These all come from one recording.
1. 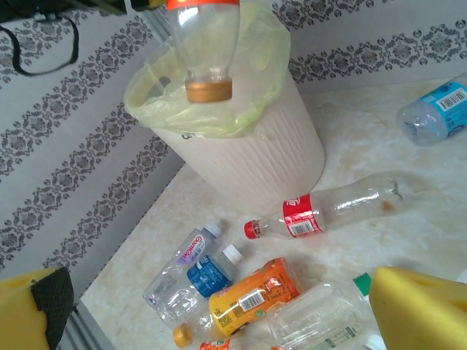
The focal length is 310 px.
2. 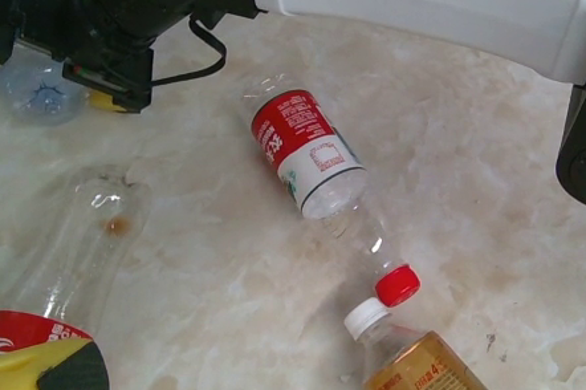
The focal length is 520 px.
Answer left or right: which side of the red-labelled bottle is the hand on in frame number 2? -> right
